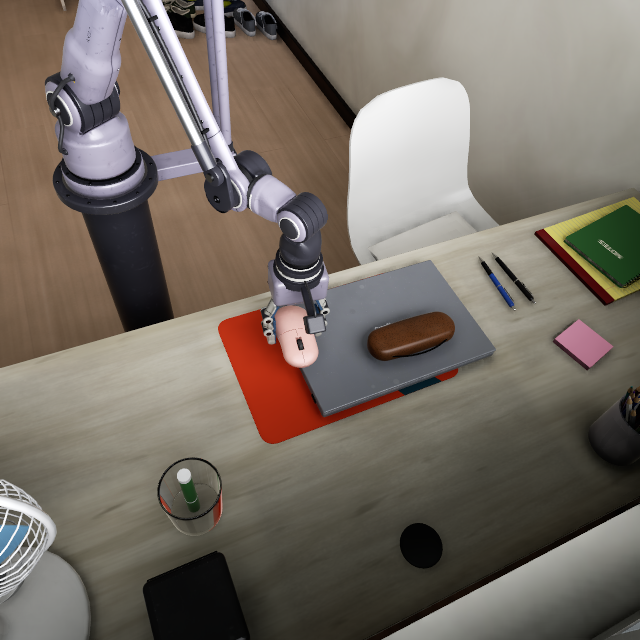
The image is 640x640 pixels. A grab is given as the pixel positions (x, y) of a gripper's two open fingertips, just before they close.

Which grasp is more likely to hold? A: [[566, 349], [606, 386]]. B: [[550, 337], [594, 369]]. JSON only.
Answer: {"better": "B", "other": "finger_hits_object"}

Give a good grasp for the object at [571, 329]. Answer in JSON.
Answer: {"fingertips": [[567, 323], [605, 359]]}

